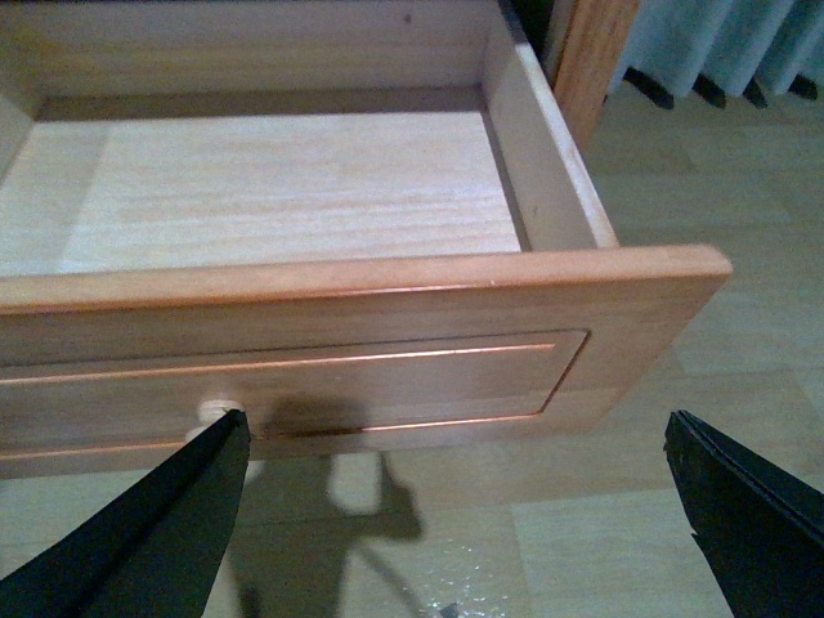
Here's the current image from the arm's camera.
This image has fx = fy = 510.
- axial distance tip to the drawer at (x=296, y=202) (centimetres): 25.1
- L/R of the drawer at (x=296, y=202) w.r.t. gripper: left
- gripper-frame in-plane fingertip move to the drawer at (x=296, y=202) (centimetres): left: 8.4 and down: 3.4
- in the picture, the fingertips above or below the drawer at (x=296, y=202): below
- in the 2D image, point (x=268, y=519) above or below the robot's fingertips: below
